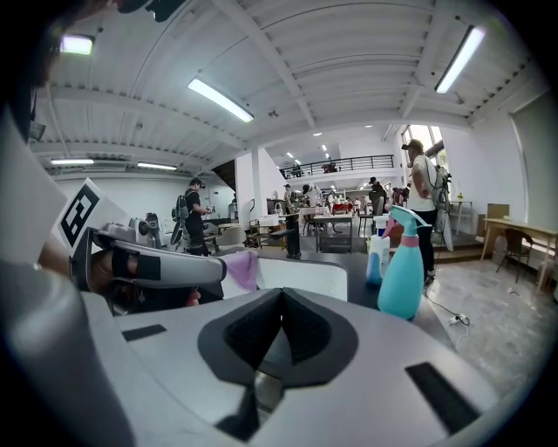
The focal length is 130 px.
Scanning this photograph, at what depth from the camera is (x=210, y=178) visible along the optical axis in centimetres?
506.1

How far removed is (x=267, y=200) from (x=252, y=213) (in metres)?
0.801

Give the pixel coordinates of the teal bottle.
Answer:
(404, 266)

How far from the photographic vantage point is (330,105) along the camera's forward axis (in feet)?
6.234

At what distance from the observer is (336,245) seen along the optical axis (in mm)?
2553

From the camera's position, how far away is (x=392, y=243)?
1.914 metres

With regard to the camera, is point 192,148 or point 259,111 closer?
point 259,111

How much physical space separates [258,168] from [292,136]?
1109 millimetres

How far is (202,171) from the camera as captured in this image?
4.191m

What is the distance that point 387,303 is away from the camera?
17.8cm

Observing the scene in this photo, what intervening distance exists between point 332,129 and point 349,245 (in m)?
2.451

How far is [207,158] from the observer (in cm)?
384.4

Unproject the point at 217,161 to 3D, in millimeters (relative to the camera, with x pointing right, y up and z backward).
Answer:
(-2029, 1952, -3722)

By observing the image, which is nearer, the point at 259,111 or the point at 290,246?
the point at 290,246

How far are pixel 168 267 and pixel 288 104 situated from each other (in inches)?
113.50

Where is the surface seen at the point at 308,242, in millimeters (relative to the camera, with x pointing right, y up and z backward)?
(606, -427, -2938)

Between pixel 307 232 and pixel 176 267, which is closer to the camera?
pixel 176 267

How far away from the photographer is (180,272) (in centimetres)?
10.1
